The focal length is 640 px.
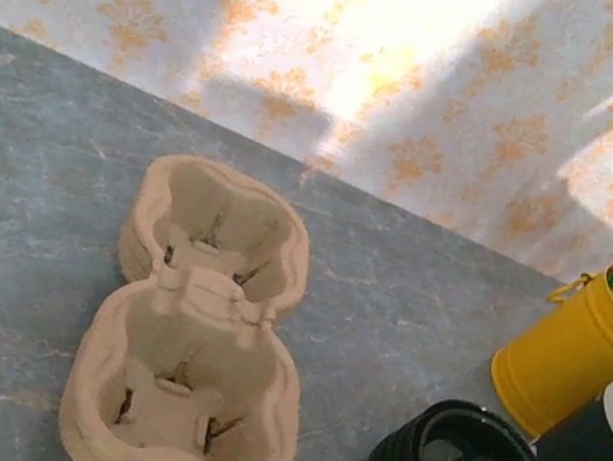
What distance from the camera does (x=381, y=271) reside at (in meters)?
0.541

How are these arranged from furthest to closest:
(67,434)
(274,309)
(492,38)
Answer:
1. (492,38)
2. (274,309)
3. (67,434)

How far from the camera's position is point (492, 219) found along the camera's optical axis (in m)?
0.686

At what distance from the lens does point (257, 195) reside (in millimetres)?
399

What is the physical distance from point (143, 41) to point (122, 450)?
1.294 feet

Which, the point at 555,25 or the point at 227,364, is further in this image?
the point at 555,25

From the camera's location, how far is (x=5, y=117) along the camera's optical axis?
16.87 inches

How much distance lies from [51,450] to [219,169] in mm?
191

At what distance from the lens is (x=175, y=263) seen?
37.8 centimetres

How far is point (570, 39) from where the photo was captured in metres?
0.565

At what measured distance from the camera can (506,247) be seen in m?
0.692

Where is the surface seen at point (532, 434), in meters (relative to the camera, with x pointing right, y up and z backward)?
(0.170, -0.155, -0.495)

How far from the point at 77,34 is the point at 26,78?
7.9 centimetres

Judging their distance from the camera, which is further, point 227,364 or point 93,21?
point 93,21

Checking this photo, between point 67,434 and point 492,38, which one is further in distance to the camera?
point 492,38

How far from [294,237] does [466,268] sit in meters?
0.276

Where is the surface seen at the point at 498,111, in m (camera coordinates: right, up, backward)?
(0.168, 0.104, -0.604)

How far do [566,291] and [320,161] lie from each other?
24.2 cm

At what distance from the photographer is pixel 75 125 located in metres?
0.461

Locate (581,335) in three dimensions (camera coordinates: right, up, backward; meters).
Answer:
(0.191, -0.074, -0.468)

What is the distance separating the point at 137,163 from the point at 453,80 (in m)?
0.285

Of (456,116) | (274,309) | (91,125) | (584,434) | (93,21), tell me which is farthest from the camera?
(456,116)

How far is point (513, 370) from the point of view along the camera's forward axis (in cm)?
51.2
